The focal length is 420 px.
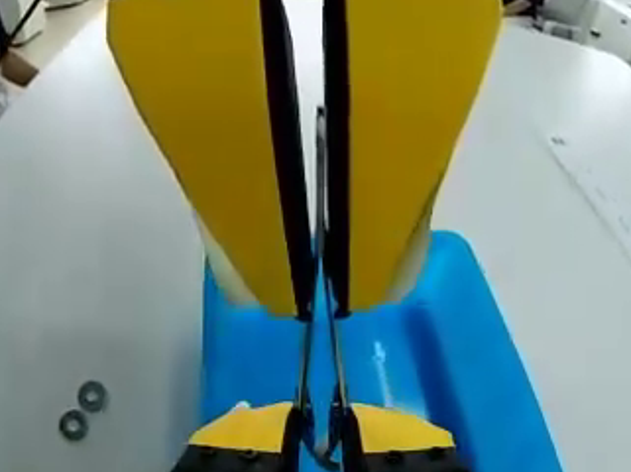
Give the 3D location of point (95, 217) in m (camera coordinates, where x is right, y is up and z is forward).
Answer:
(-0.148, 0.011, 0.252)

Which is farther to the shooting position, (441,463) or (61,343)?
(61,343)

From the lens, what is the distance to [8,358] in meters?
0.172

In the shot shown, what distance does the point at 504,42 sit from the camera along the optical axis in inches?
24.85

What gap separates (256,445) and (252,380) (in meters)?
0.106

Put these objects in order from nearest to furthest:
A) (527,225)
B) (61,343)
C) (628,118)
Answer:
(61,343) → (527,225) → (628,118)

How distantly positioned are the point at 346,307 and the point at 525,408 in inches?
4.73

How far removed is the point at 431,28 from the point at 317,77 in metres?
0.402

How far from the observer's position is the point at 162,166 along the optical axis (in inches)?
11.61

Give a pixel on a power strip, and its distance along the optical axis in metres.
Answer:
(628,240), 0.281 metres

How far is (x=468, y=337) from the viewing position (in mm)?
178

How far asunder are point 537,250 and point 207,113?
278 mm

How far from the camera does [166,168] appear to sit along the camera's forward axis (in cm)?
29.4

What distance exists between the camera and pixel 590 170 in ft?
1.155

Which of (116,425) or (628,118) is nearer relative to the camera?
(116,425)

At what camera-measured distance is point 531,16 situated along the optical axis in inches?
68.11

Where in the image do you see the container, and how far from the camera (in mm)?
(480, 386), 164 mm

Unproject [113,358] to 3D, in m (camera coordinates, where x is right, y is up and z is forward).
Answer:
(-0.102, -0.062, 0.185)

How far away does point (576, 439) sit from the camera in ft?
0.552
